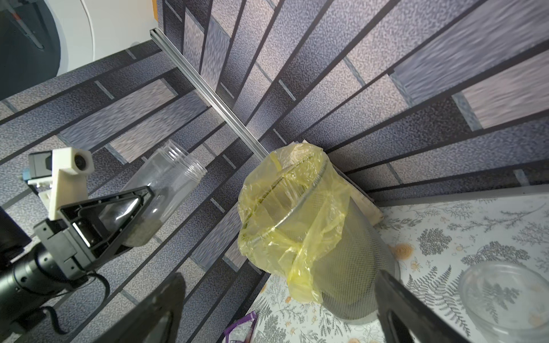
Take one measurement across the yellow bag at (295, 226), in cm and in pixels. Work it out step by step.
True span: about 20.6 cm
Opposite edges: (260, 268), (339, 175)
Apparent span = sqrt((339 - 260)^2 + (268 - 175)^2) = 122 px
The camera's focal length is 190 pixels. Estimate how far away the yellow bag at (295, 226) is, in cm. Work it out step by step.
Depth = focal length * true span / apparent span = 190 * 20.6 / 122 = 32.1 cm
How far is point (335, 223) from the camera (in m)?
0.293
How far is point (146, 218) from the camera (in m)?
0.226
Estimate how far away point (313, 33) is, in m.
0.426
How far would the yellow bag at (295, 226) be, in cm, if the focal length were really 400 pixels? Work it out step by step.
Depth = focal length * true span / apparent span = 400 * 20.6 / 122 = 67.5 cm
